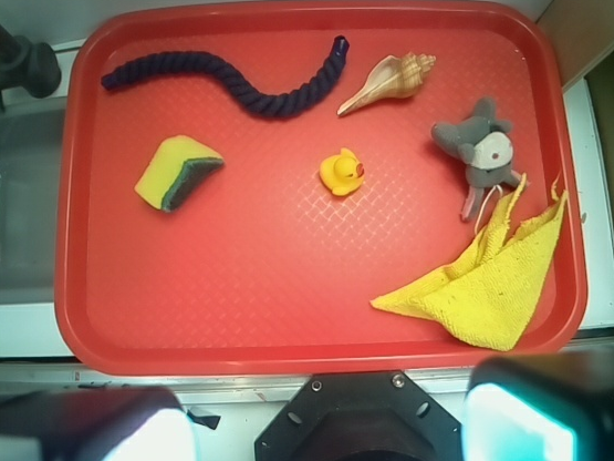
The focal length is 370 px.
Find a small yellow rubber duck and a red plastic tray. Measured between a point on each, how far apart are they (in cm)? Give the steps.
Small yellow rubber duck: pixel (341, 172), depth ≈ 27.3 cm
Red plastic tray: pixel (274, 324), depth ≈ 27.8 cm
Offset in the image plane ≈ 12.5 cm
Depth offset = 27.8 - 27.3 = 0.5 cm
Total distance = √(offset in the image plane² + depth offset²) = √(12.5² + 0.5²) = 12.5 cm
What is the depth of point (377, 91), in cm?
28.8
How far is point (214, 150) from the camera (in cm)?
28.9
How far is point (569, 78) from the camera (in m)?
0.285
